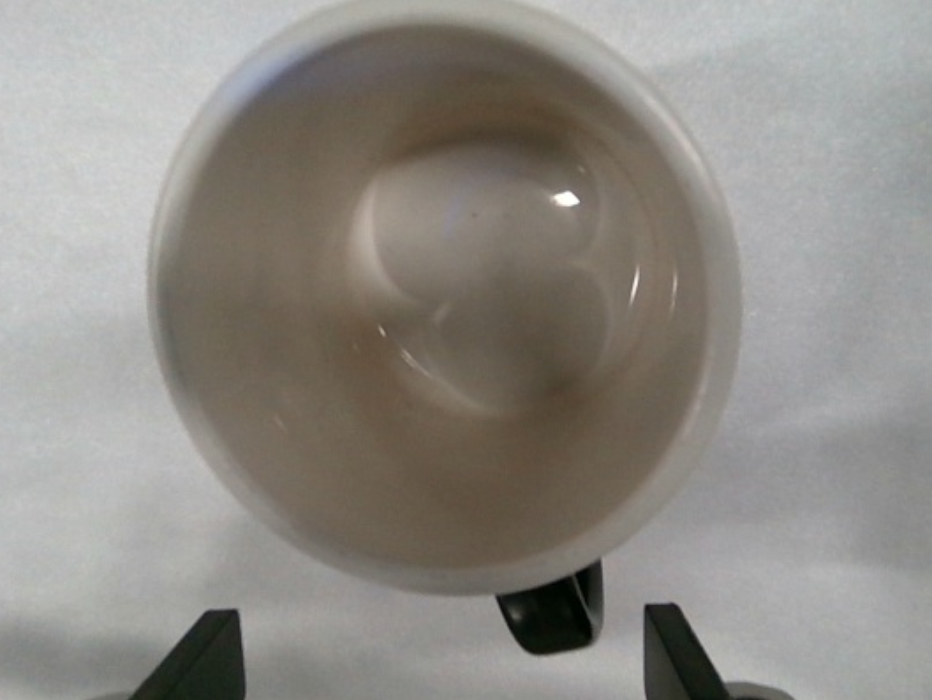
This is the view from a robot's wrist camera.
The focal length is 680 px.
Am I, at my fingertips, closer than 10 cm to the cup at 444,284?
yes

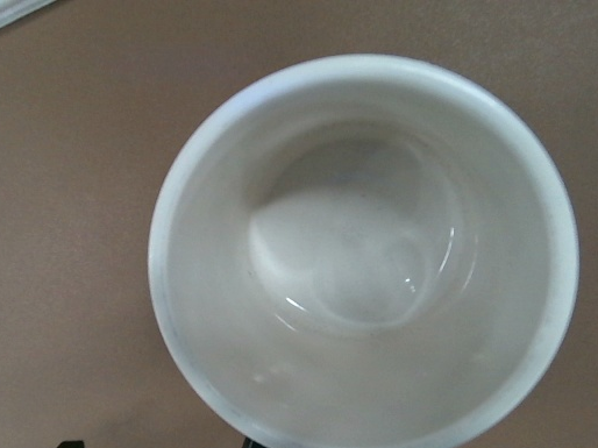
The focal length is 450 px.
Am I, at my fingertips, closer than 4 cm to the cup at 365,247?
no

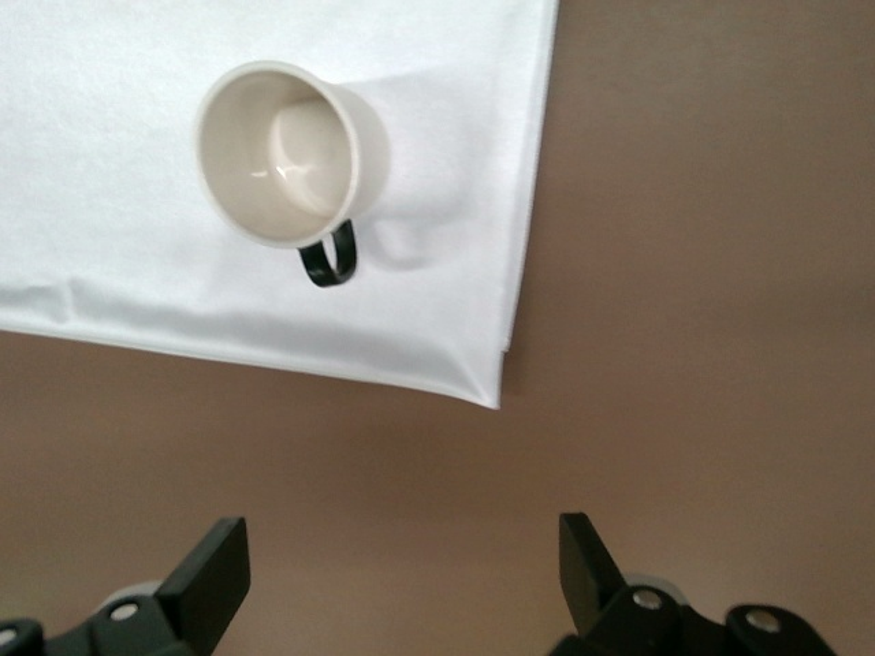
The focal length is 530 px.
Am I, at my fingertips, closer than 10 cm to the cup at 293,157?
no

